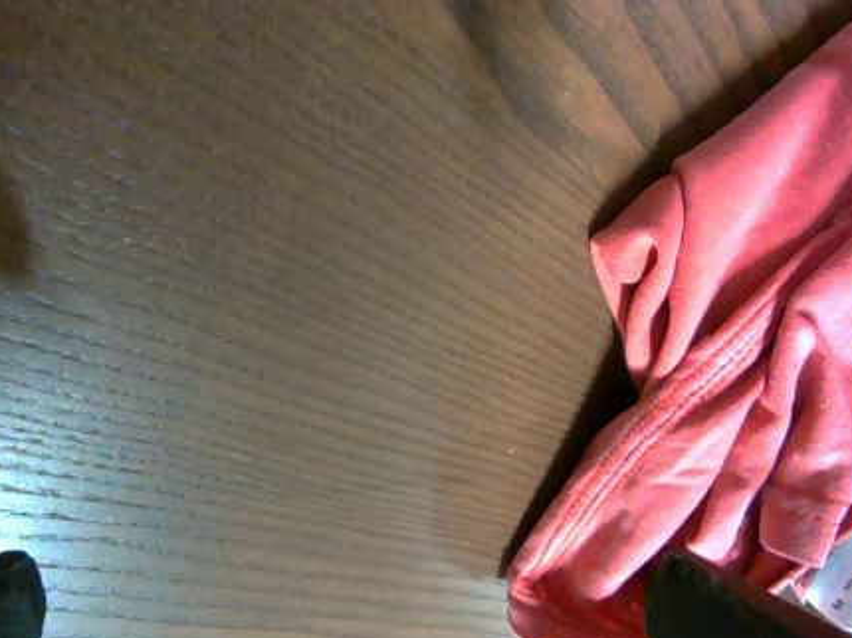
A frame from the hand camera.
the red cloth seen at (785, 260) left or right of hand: right
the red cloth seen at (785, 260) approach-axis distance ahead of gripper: 12 centimetres
